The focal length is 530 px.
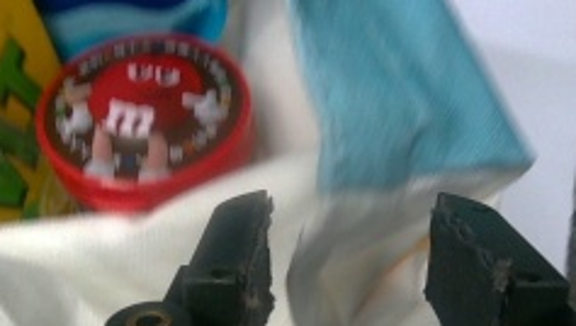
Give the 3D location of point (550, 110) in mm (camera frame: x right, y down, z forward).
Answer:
(132, -26, 267)

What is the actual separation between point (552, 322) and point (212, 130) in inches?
4.23

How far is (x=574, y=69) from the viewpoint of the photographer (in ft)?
0.937

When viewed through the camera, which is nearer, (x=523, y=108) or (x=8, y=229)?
(x=8, y=229)

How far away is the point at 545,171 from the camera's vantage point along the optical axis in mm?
243

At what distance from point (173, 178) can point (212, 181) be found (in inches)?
0.46

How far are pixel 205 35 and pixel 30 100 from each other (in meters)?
0.062

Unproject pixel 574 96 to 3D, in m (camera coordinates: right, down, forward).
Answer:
(0.148, -0.034, 0.273)

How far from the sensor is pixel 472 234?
3.36 inches

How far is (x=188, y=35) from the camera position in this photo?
190 mm

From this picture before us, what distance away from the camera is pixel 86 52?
17.6 centimetres

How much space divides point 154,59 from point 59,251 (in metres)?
0.066

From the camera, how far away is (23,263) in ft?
0.511

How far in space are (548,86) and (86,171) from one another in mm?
235

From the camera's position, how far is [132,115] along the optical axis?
6.15 inches

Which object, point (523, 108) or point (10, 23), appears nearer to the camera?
point (10, 23)

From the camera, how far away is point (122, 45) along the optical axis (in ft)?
0.581

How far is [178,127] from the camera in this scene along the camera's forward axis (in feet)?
0.507

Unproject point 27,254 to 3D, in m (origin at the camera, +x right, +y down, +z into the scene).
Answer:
(-0.077, 0.027, 0.156)

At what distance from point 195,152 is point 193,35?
0.058 meters
